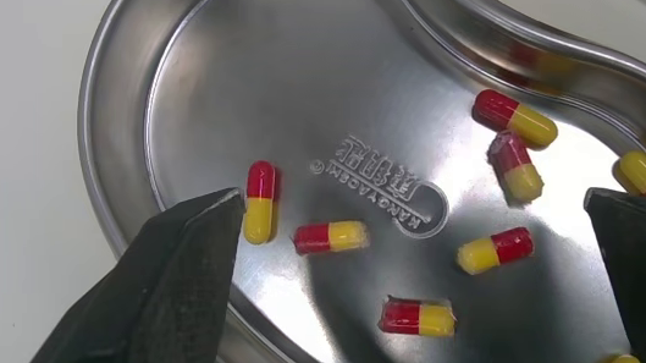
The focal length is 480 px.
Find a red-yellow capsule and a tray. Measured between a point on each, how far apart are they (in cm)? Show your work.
Red-yellow capsule: pixel (509, 157), depth: about 12.2 cm
Tray: pixel (294, 32), depth: about 14.5 cm
Difference across the image: about 7.0 cm
Depth difference = 14.5 - 12.2 = 2.3 cm
Straight-line distance = sqrt(difference across the image^2 + depth difference^2) = sqrt(7.0^2 + 2.3^2) = 7.4 cm
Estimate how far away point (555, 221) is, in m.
0.122
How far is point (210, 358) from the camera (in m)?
0.077
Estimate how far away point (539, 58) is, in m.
0.120
